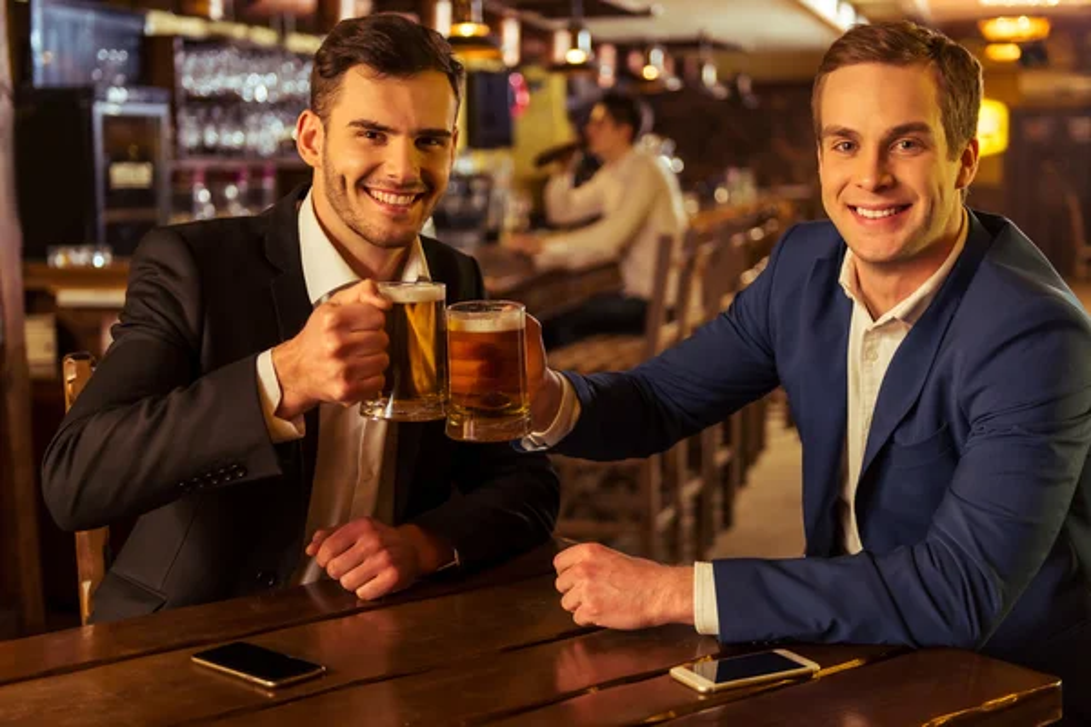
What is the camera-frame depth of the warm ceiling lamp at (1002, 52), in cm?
1453.1
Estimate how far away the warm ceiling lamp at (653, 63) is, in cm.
1174.2
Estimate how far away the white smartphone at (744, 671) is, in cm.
156.5
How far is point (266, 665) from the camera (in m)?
1.58
